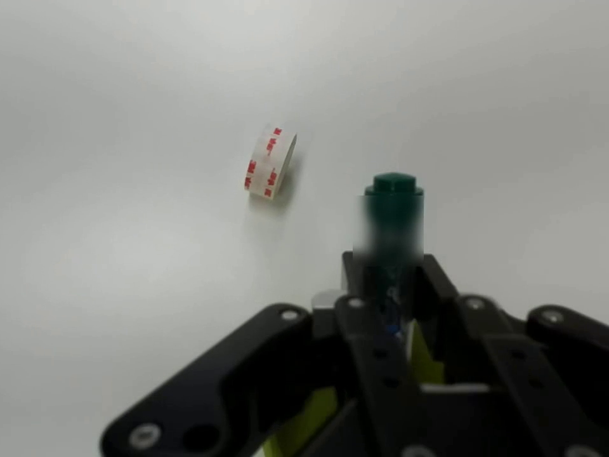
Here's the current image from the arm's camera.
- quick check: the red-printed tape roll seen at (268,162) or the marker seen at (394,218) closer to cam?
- the marker
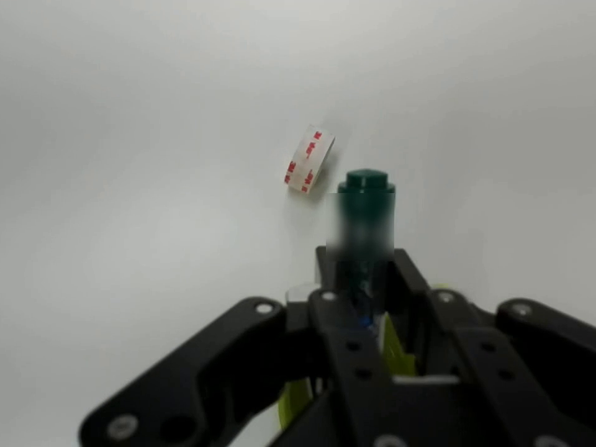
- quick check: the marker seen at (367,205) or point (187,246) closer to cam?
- the marker seen at (367,205)
